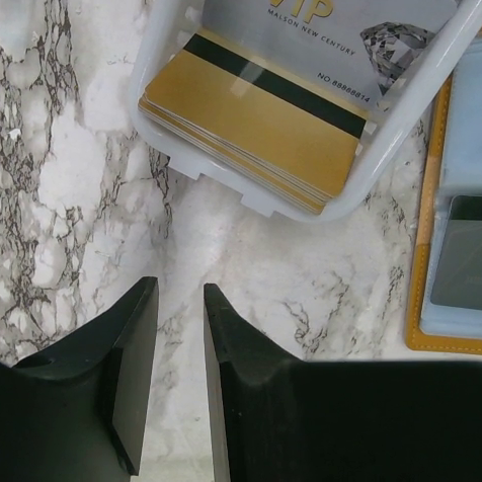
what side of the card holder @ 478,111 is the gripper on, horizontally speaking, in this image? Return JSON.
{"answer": "left"}
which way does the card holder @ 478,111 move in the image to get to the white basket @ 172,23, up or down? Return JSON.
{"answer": "up"}
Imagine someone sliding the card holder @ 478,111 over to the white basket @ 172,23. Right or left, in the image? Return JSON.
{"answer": "left"}
